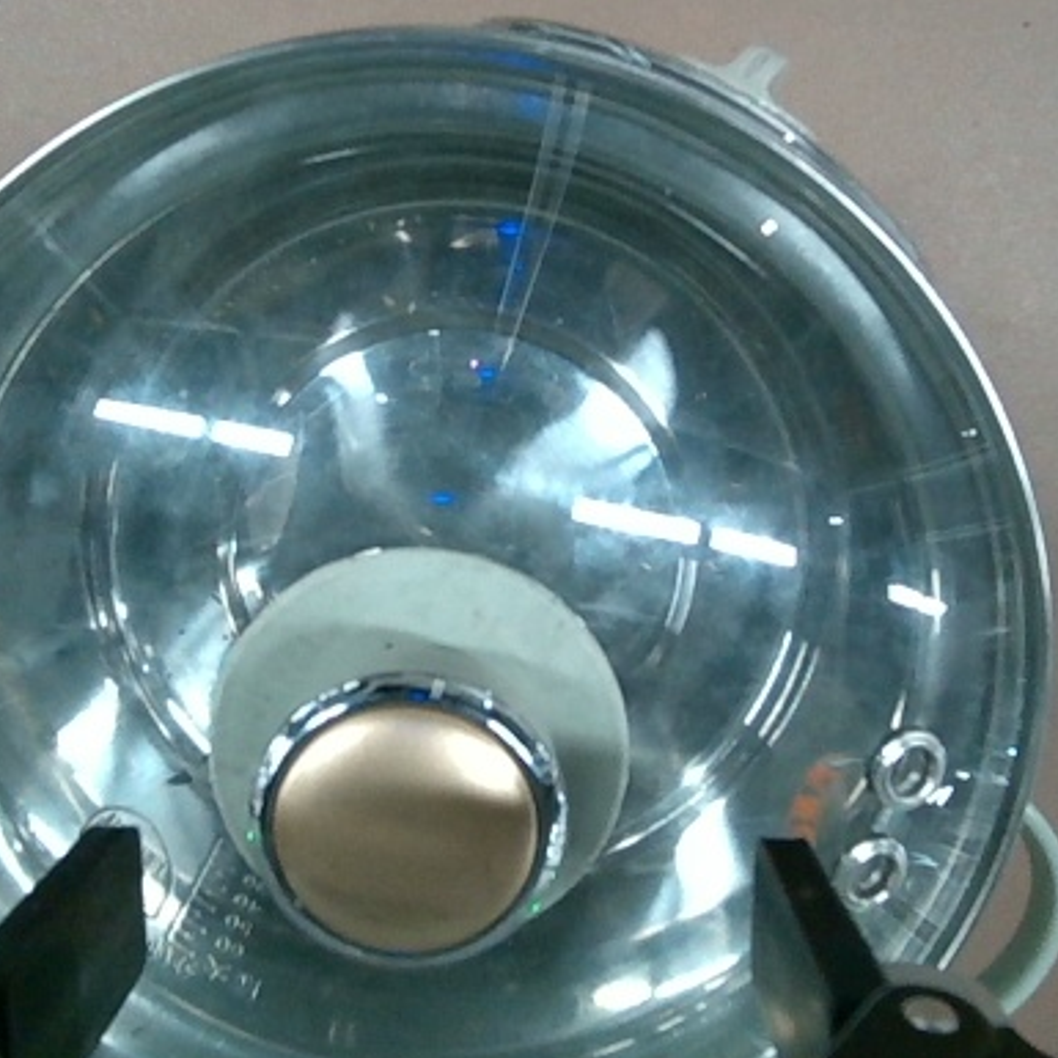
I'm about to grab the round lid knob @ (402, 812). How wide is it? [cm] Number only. 3.8
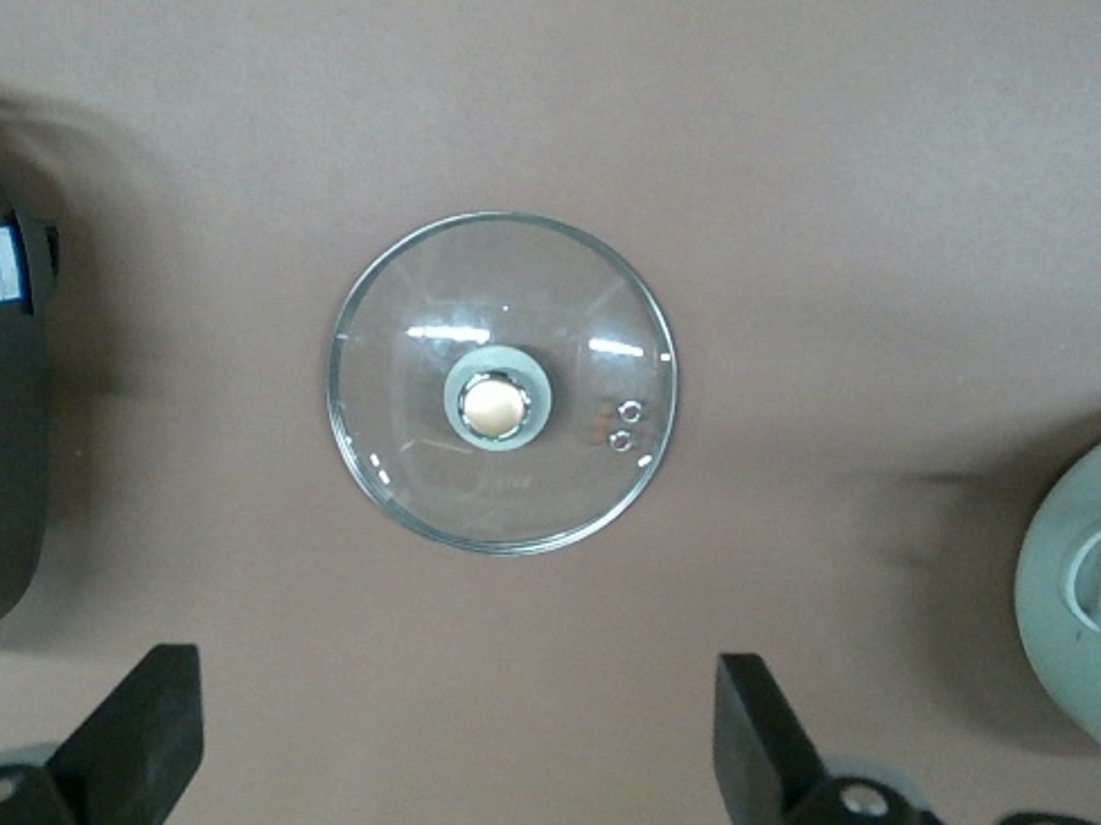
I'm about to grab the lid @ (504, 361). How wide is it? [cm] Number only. 24.1
